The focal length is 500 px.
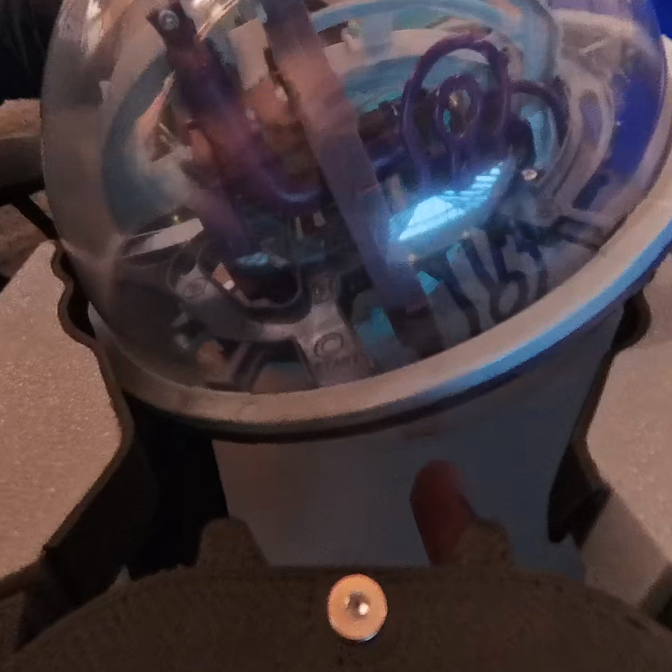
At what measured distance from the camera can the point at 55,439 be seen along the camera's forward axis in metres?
0.07

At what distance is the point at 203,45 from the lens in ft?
0.28

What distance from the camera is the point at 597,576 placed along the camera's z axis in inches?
2.85

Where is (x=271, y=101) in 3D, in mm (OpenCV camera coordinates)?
(-12, -42, 84)

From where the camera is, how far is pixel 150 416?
336mm

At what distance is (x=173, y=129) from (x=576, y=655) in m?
0.10

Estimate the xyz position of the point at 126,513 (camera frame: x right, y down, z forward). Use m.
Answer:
(-0.028, 0.023, 0.073)

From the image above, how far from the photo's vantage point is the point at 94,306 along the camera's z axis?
0.361ft

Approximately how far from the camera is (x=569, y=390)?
0.20 metres

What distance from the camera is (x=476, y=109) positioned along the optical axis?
8.3 cm

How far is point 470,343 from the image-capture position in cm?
8.3

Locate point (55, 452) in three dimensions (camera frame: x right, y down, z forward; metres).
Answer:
(-0.039, 0.015, 0.074)

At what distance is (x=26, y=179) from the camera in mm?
437
